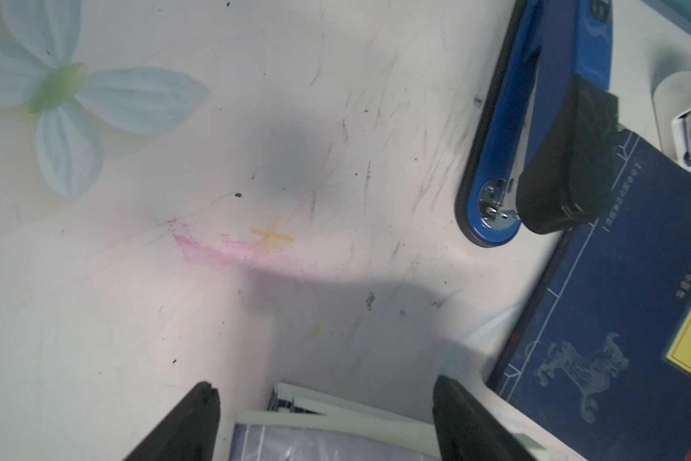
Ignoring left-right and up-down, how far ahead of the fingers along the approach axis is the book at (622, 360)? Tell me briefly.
6.1 cm more.
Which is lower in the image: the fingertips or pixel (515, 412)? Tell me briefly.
Pixel (515, 412) is lower in the image.
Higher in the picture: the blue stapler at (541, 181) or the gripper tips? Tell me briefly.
The blue stapler at (541, 181) is higher in the picture.
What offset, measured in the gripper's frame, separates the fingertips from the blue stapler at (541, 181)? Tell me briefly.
9.6 cm right, 4.3 cm up and 6.0 cm forward, gripper frame.
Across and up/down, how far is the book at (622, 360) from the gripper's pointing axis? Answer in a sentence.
To line the gripper up with the book at (622, 360) in its own frame, it should move 18.4 cm right and 6.6 cm down.
